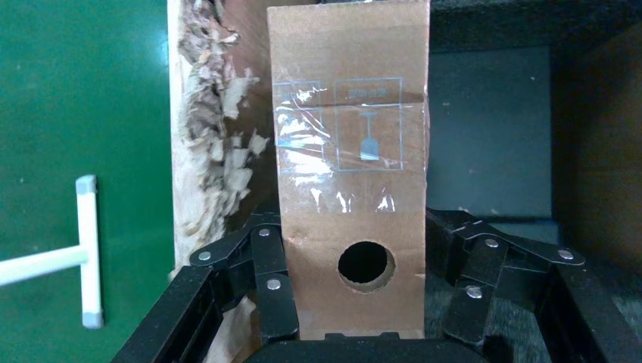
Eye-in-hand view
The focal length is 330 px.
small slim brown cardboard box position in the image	(x=347, y=189)
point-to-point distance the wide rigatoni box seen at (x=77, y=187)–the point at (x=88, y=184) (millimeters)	No wide rigatoni box visible.
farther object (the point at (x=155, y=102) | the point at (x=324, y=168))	point at (x=155, y=102)
